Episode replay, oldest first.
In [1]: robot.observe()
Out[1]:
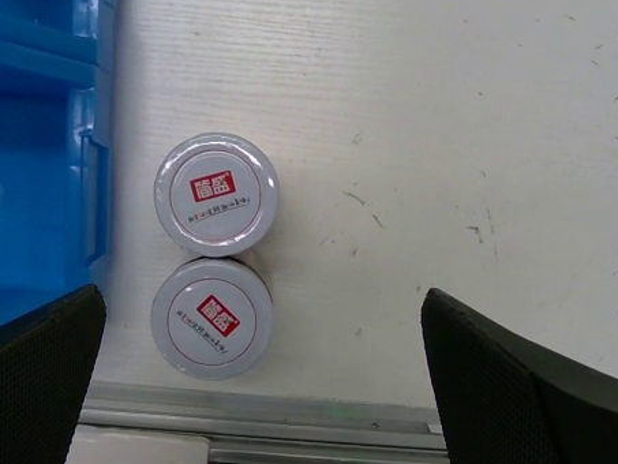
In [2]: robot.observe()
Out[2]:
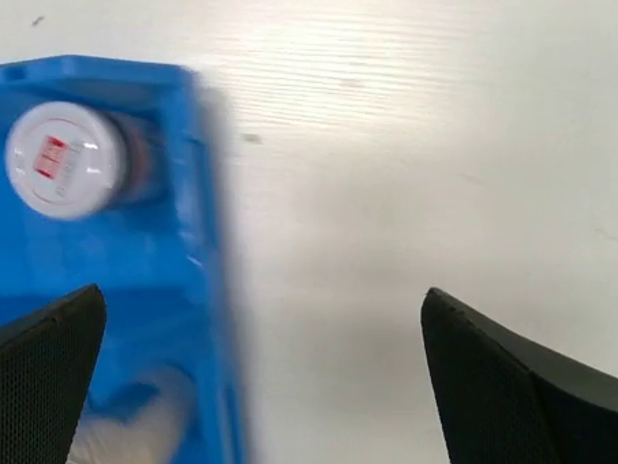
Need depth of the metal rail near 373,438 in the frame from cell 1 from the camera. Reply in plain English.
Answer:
That's 38.1 cm.
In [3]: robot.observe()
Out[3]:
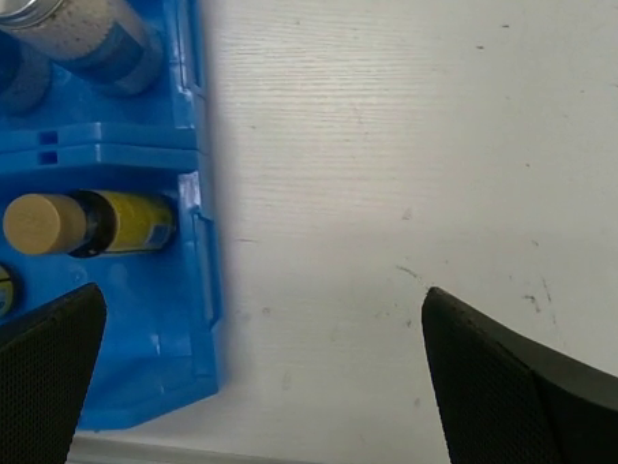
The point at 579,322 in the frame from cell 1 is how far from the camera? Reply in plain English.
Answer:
The depth is 38.0 cm.
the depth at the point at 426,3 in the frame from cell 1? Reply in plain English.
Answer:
Maybe 35.3 cm.
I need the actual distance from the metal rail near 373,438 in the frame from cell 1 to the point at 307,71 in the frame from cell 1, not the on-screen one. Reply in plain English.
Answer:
Somewhere around 25.8 cm.
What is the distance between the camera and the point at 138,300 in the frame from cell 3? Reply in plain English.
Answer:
The point at 138,300 in the frame from cell 3 sits about 38.4 cm away.
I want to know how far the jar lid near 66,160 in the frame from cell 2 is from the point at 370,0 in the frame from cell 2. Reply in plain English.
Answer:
approx 21.2 cm
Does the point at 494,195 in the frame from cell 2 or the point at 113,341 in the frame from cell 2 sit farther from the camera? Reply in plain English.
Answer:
The point at 494,195 in the frame from cell 2 sits farther back.
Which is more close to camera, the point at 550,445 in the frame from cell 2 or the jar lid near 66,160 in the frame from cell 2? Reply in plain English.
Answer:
The point at 550,445 in the frame from cell 2 is closer to the camera.
